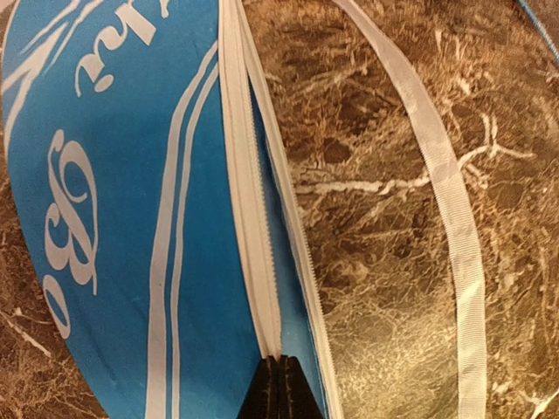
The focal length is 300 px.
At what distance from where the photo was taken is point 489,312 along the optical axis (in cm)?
15.0

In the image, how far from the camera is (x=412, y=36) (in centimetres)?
17.5

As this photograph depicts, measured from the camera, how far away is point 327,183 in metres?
0.163

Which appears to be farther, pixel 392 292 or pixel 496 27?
pixel 496 27

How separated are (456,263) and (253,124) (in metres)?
0.145

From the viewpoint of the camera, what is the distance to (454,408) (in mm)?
143

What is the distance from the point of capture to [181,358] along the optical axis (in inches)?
5.82

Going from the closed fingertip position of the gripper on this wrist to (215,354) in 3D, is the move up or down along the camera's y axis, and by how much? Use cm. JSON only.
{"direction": "down", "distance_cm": 2.4}

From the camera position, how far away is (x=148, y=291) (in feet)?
0.500

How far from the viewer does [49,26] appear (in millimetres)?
173

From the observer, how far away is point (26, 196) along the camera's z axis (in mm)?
162

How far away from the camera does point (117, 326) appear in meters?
0.151

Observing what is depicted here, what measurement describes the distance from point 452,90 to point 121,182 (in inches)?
8.72

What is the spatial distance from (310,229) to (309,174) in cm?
3.0

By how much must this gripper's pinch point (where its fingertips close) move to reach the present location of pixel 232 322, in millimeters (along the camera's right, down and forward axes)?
(-23, 4, 56)

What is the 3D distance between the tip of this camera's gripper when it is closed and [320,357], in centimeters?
6.7

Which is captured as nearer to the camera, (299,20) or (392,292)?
(392,292)

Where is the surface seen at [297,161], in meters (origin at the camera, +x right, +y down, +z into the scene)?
(0.014, -0.027, 0.164)

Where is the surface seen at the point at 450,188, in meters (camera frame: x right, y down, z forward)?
(0.109, -0.014, 0.161)

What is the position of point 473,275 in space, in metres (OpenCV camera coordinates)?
(0.125, 0.040, 0.154)

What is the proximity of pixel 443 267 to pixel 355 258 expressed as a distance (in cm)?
5.6

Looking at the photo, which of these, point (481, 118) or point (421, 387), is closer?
point (421, 387)

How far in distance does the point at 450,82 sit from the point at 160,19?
207 mm

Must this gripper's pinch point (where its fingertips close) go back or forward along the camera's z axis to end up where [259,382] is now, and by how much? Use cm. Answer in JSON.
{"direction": "back", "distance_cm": 1.8}

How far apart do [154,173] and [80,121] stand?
0.071 metres
